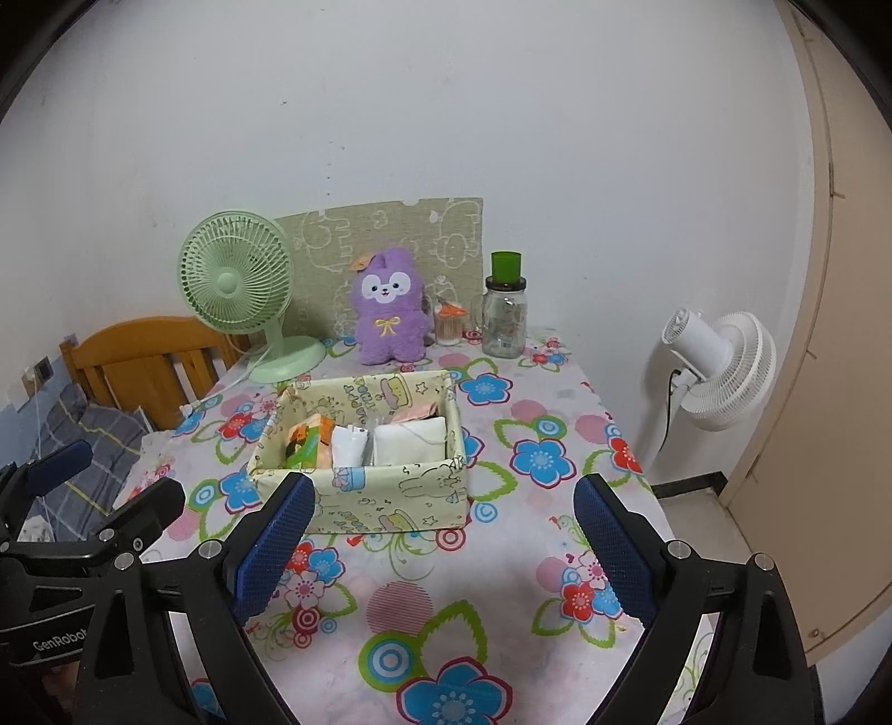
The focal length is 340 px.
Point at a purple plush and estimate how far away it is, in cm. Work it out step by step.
Pixel: (387, 312)
Endpoints: (354, 309), (424, 302)
Size in pixels = √((424 - 354)² + (309 - 302)²) = 70 px
Real size ≈ 12.9 cm
Distance from the camera = focal length × real size / size in pixels = 340 × 12.9 / 70 = 62.7 cm
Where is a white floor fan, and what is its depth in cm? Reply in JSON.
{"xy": [719, 367], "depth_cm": 55.5}
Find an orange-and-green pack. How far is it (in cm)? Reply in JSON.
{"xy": [306, 440], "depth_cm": 32.2}
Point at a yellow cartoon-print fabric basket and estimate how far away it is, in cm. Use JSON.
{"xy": [389, 493], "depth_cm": 27.8}
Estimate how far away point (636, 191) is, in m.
0.569
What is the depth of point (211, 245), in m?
0.413
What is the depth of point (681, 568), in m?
0.058
